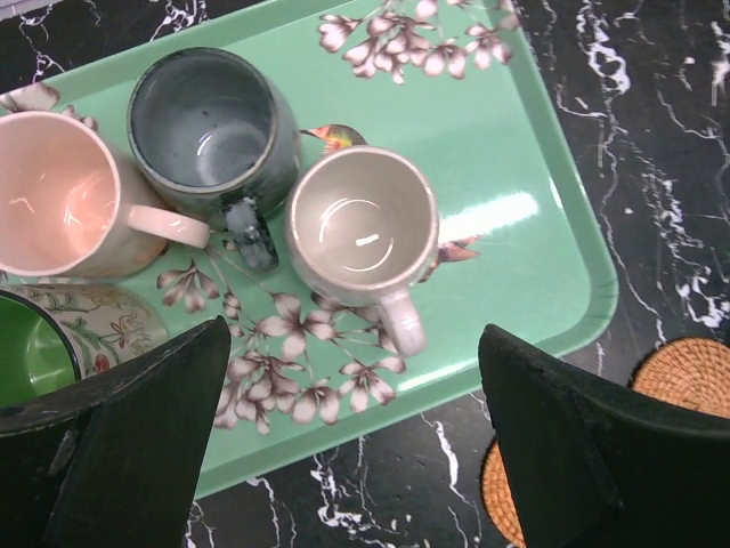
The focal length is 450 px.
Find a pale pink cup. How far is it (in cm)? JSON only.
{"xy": [57, 194], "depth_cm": 29.0}
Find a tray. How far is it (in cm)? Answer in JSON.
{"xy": [536, 171], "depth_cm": 33.0}
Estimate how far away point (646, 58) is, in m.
0.338
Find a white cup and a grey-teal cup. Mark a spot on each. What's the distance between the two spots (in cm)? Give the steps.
White cup: at (362, 223), depth: about 31.6 cm
Grey-teal cup: at (207, 127), depth: about 31.0 cm
Difference across the image: about 12.7 cm
Depth difference = 31.6 - 31.0 = 0.6 cm
Straight-line distance = sqrt(difference across the image^2 + depth difference^2) = sqrt(12.7^2 + 0.6^2) = 12.7 cm
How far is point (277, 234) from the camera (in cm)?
32.1
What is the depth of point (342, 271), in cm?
31.5
